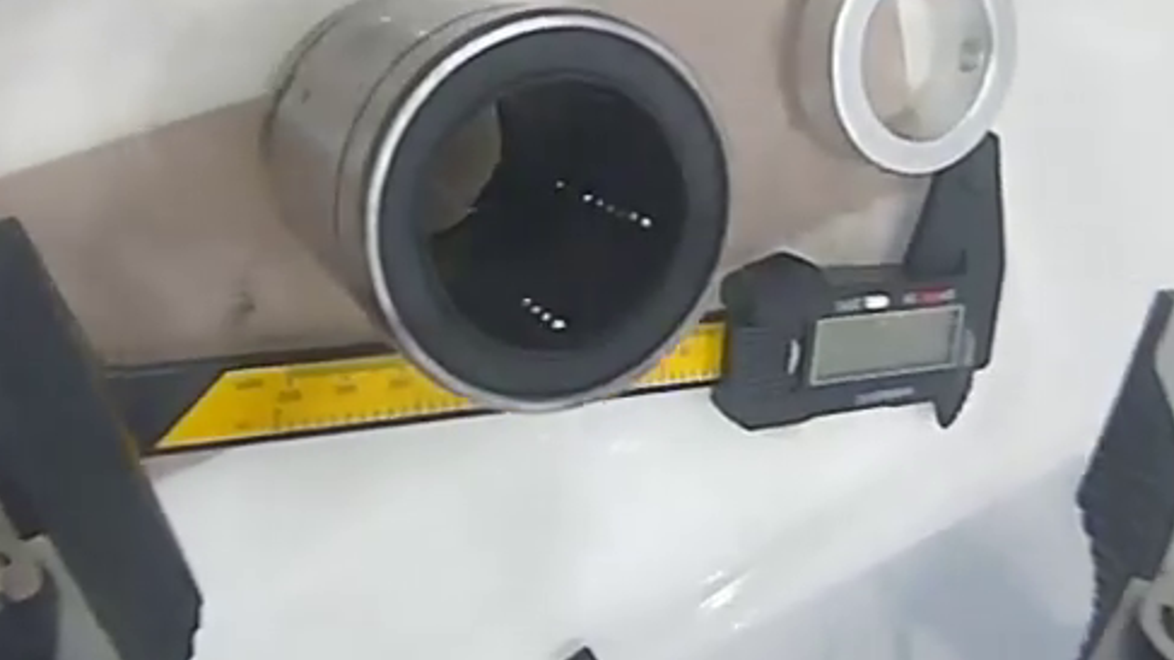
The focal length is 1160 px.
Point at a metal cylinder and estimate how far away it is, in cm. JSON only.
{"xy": [509, 181], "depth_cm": 20.3}
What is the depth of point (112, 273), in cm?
19.1
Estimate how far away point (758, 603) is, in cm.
27.3
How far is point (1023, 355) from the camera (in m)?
0.295
